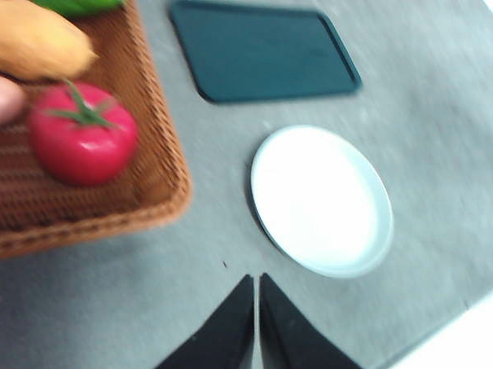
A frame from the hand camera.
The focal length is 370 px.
The TCP, moving up or down in the tool frame to center on the red tomato at <83, 133>, needs to go 0.7 inches up.
The left-right offset of the brown wicker basket at <40, 213> with respect to the end effector is 7.0 inches left.
Aligning the TCP with the red tomato at <83, 133> requires a shift to the left.
Projected onto the approach axis, the distance from the fingertips to the red tomato at <83, 133> comes to 6.5 inches.
Along the camera's viewing axis, the brown wicker basket at <40, 213> is 12.0 inches out.
